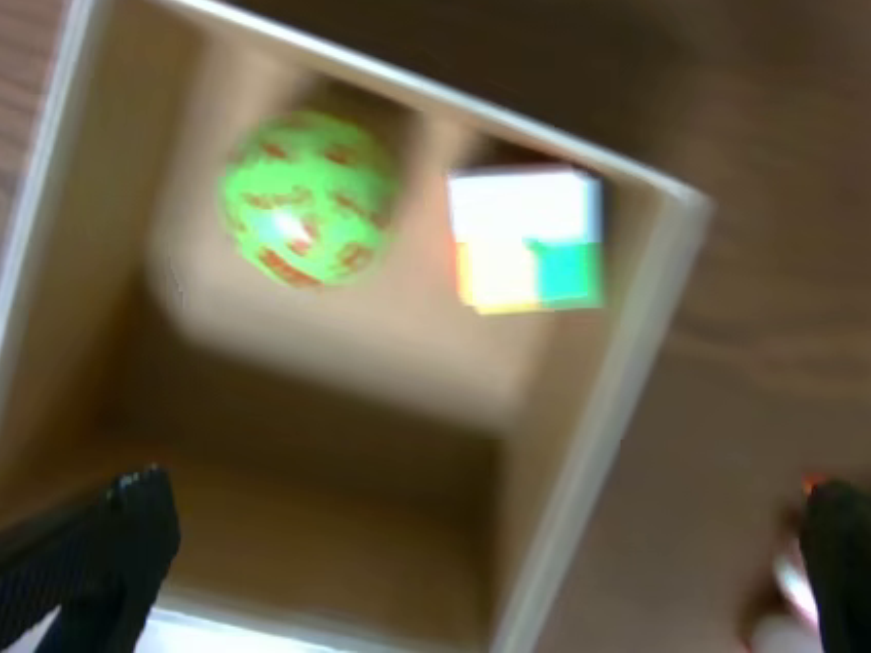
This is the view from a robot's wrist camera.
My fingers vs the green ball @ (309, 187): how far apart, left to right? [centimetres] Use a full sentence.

Centering the tool tip on the green ball @ (309, 187) calls for a sideways translation of 6.0 cm left.

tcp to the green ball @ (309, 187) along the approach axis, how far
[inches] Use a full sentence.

In the gripper's forward direction, the gap from the tips to the green ball @ (309, 187) measures 5.8 in.

